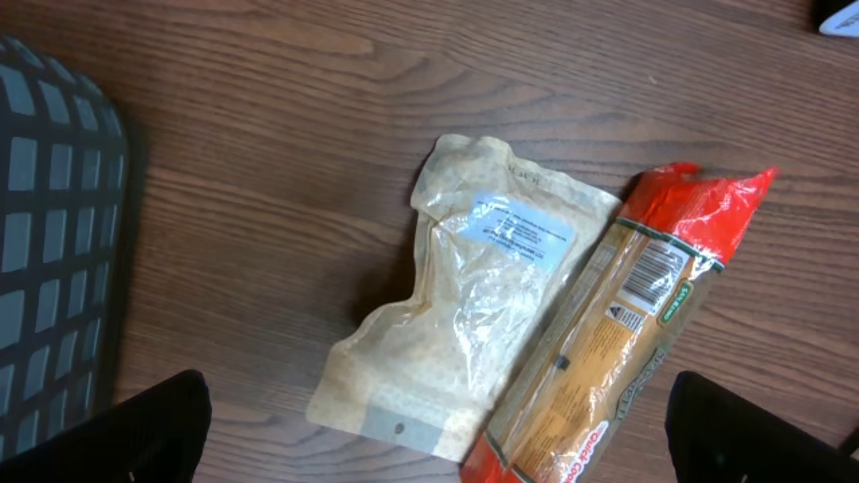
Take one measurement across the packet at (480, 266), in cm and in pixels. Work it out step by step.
Real span ≈ 22.3 cm
Edges: (392, 441), (533, 162)
Apparent span = √((533 - 392)² + (441 - 162)²) = 313 px
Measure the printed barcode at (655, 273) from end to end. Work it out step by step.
Real span ≈ 4.2 cm
Edges: (637, 305), (672, 245)
Apparent span = √((672 - 637)² + (305 - 245)²) = 69 px
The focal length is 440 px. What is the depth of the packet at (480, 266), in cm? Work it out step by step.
Depth = focal length × real span / apparent span = 440 × 22.3 / 313 = 31.3 cm
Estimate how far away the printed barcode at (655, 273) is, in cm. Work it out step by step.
Depth = focal length × real span / apparent span = 440 × 4.2 / 69 = 26.8 cm
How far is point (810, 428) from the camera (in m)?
0.347
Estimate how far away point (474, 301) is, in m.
0.290
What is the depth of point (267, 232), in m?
0.319
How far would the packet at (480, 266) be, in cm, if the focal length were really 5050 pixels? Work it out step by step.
Depth = focal length × real span / apparent span = 5050 × 22.3 / 313 = 359.8 cm
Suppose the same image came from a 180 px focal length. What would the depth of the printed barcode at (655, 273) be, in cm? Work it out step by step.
Depth = focal length × real span / apparent span = 180 × 4.2 / 69 = 11.0 cm
